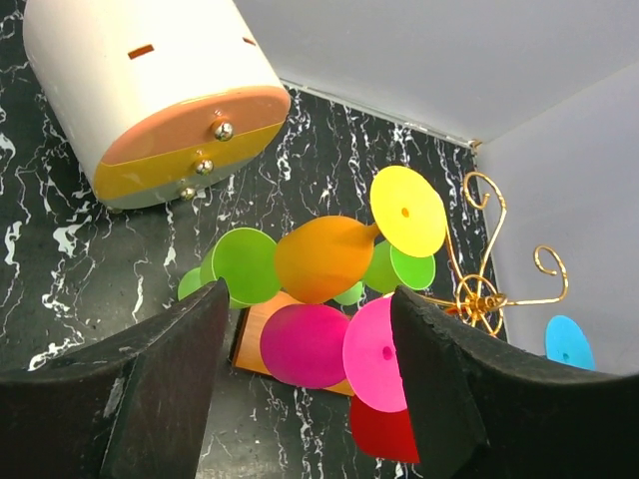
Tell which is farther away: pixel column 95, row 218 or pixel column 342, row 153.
Pixel column 342, row 153.

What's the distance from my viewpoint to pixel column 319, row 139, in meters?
Around 0.738 m.

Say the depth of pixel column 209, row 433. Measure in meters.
Around 0.492 m.

